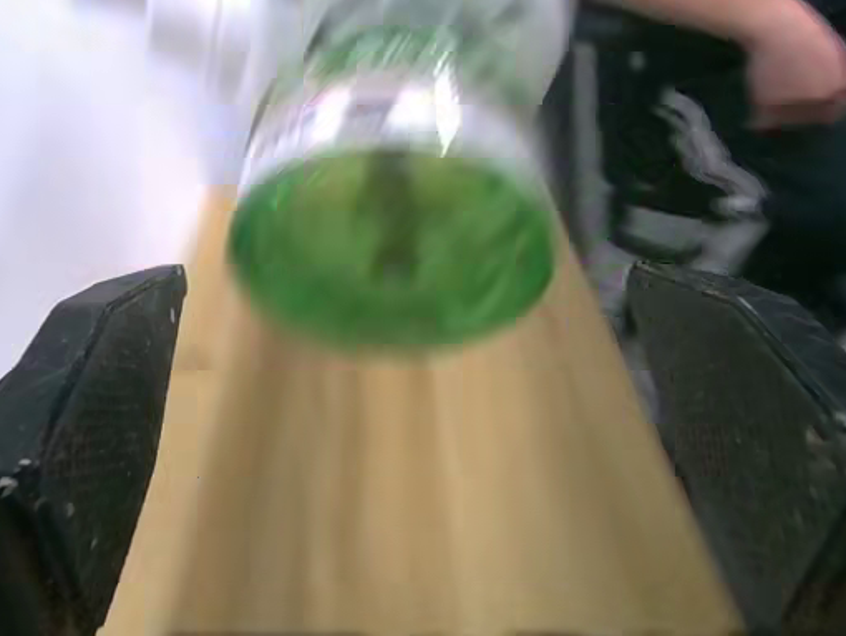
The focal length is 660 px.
Q: Quick check: width of the green liquid bottle? [centimetres]
A: 4.5
Q: Depth to the green liquid bottle, please. [centimetres]
A: 10.2
